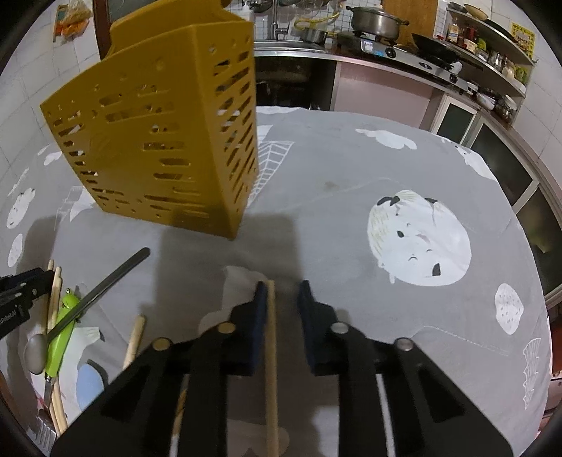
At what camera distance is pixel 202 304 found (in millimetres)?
119

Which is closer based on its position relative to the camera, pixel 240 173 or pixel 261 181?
pixel 240 173

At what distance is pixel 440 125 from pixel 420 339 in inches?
47.94

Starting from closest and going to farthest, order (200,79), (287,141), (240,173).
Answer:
(200,79), (240,173), (287,141)

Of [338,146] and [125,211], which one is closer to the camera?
[125,211]

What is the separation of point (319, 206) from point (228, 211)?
70mm

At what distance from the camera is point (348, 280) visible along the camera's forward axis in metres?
0.13

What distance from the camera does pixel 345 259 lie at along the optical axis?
138 mm

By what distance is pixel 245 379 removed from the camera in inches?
3.79

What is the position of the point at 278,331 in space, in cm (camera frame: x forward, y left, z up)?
(11.3, 0.2, -5.6)

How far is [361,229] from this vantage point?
0.15m

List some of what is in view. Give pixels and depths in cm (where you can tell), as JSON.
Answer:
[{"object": "wooden chopstick", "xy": [270, 323]}, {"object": "metal spoon", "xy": [102, 288], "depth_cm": 11.5}, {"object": "green frog-handled utensil", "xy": [65, 330]}, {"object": "yellow slotted utensil holder", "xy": [162, 140], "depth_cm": 8.5}, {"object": "grey printed tablecloth", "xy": [351, 168], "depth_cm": 18.6}]

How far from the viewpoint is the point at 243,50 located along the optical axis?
0.284 feet

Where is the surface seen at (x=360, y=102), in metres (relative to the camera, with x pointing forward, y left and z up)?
(0.810, -0.357, 0.580)

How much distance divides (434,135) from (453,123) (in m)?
1.00

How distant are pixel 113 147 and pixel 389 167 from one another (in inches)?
9.02

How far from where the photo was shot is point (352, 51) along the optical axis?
0.69 meters

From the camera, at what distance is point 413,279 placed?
0.13 meters
